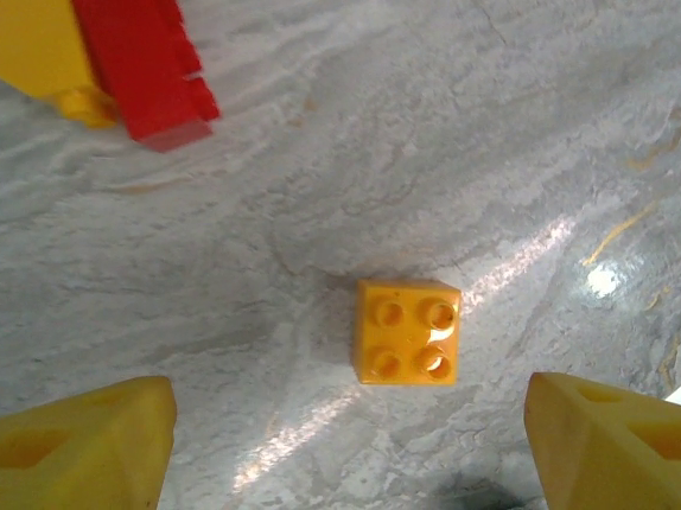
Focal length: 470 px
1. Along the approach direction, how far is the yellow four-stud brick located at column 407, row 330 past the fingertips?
5.0 cm
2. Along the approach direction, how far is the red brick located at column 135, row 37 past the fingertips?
6.4 cm
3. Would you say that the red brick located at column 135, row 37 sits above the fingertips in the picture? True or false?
true
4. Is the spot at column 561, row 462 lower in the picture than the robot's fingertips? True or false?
true
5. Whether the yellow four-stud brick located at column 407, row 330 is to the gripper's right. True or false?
true
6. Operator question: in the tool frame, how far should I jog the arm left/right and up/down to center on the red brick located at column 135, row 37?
5.7 cm to the left and 6.4 cm up
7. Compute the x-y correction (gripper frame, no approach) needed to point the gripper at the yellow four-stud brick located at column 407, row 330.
1.9 cm to the right and 2.1 cm down
